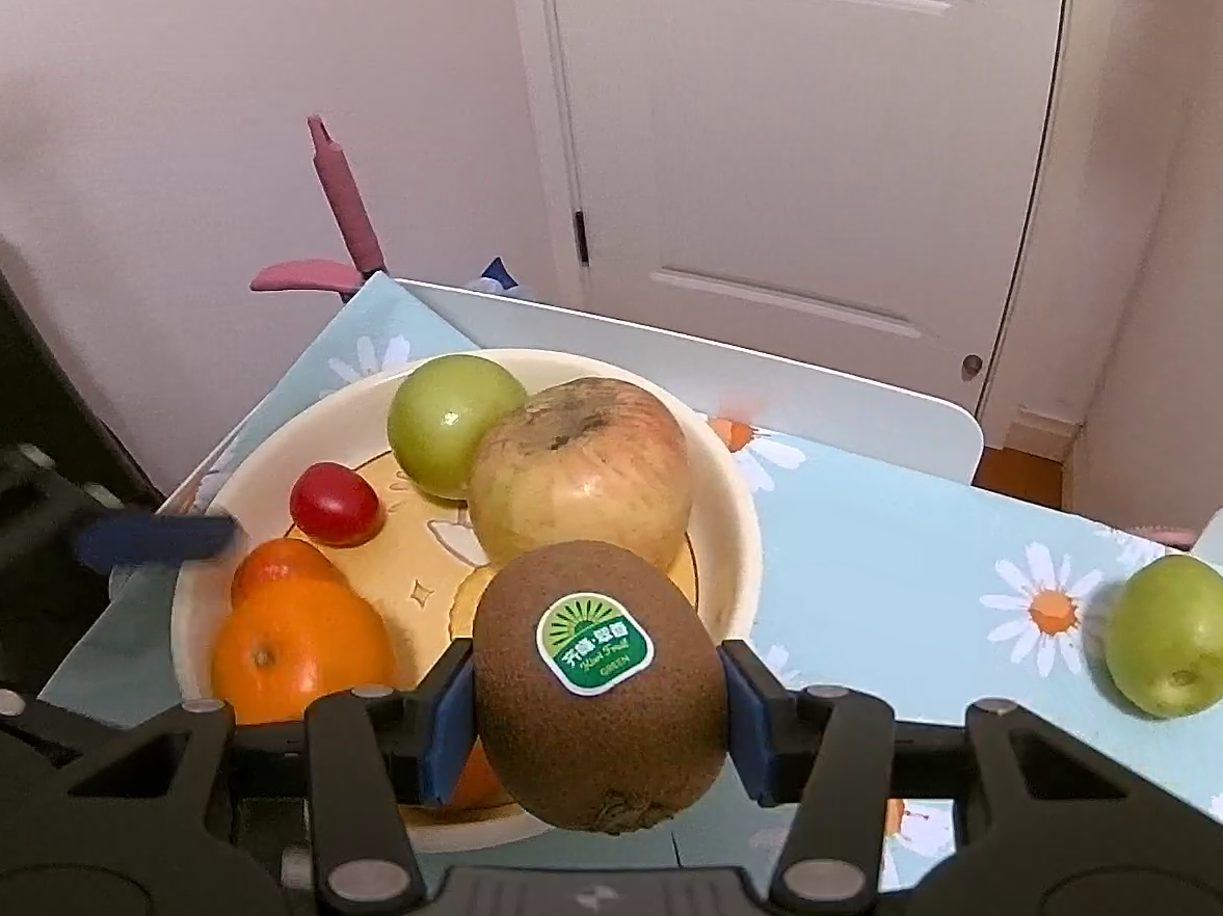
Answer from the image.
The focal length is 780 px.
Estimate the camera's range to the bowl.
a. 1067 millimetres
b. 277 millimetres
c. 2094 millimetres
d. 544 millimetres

b

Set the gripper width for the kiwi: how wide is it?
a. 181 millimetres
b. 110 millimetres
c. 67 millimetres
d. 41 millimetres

d

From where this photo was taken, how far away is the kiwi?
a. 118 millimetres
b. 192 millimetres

a

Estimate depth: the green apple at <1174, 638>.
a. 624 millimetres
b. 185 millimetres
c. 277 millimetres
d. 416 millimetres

b

